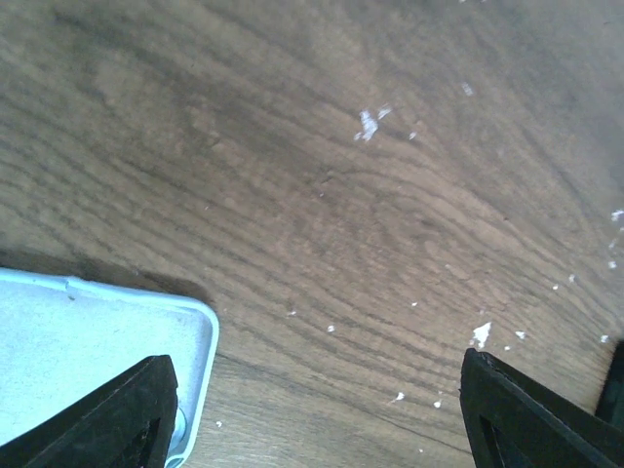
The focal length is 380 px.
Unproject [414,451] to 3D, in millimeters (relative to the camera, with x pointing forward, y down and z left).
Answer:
(240, 136, -63)

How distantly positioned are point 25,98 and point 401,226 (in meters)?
0.190

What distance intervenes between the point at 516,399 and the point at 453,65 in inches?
9.24

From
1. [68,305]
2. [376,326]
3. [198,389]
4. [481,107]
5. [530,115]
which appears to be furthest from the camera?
[530,115]

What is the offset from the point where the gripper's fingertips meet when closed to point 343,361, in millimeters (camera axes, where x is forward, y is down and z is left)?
(120, 35, -15)

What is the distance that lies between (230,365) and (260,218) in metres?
0.073

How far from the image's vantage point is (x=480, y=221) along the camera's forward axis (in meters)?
0.262

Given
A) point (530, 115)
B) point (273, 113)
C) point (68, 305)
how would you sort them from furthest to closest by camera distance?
point (530, 115) → point (273, 113) → point (68, 305)

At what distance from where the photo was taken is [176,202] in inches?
6.79

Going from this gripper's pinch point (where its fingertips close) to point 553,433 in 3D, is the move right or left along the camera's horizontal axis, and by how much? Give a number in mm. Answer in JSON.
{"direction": "right", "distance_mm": 36}

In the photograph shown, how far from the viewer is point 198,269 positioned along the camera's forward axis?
177 millimetres

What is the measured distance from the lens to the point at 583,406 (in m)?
0.326

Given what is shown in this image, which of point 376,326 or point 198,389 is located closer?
point 198,389

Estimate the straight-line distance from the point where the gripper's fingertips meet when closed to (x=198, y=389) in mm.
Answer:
99

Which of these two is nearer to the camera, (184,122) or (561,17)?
(184,122)

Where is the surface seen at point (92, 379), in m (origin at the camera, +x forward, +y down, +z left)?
(0.155, 0.058, 0.092)

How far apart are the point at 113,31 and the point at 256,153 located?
0.256 feet

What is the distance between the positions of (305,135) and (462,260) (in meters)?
0.136

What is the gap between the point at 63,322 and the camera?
15.0cm

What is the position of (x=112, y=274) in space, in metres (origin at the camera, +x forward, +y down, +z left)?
(0.161, 0.016, 0.087)

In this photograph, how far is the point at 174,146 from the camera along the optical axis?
17.2 cm

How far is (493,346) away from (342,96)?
0.202 meters

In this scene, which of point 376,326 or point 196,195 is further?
point 376,326

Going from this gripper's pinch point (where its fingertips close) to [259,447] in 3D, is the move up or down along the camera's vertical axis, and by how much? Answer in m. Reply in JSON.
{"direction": "down", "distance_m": 0.072}

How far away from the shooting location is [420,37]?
23.5cm

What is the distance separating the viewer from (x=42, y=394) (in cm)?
14.8

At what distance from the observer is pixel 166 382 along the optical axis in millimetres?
90
